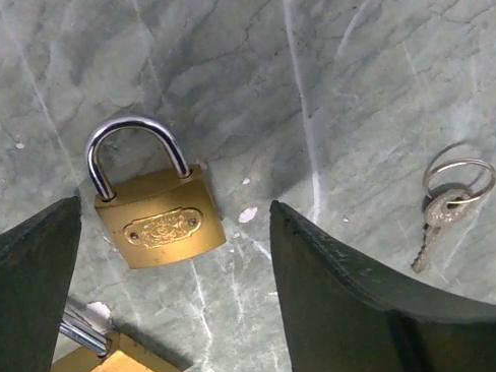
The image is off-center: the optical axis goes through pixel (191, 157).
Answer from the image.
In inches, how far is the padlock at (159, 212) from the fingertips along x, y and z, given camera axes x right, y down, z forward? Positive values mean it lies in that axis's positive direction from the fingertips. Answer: (-0.2, 0.0, -0.2)
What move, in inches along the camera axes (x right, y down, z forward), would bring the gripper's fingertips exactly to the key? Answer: (4.0, 0.1, 0.6)
